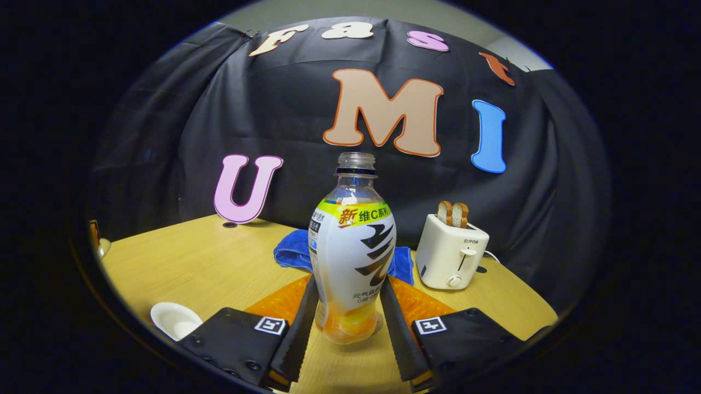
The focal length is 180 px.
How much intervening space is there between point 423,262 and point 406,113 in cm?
46.7

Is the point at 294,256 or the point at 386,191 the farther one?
the point at 386,191

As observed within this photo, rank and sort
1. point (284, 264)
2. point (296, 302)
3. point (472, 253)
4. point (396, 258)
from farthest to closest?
point (396, 258)
point (284, 264)
point (472, 253)
point (296, 302)

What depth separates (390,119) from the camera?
0.452 meters

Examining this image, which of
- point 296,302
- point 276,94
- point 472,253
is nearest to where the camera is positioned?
point 296,302

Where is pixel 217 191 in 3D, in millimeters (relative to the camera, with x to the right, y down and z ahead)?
(-518, -42, 522)

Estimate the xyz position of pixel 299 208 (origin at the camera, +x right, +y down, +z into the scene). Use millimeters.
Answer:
(-176, 28, 567)

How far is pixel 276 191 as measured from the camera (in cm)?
56.9

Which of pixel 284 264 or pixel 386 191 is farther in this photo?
pixel 386 191

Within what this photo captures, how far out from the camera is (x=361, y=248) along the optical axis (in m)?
0.085

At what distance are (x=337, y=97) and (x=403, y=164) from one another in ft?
1.058

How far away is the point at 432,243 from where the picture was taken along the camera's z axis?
33.4 cm

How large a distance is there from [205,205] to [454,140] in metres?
0.972

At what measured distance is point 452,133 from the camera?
430 mm

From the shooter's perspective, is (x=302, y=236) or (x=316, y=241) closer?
(x=316, y=241)

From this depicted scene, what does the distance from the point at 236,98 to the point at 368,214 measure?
2.530ft

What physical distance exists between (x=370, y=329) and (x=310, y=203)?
0.481 m

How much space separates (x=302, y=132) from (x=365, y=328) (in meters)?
0.574

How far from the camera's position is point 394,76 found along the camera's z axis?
16.70 inches

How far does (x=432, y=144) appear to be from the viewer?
1.464 ft

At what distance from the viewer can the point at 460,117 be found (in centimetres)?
41.2

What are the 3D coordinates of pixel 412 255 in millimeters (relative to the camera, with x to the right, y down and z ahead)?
(182, 185, 481)

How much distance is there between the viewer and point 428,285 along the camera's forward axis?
304mm
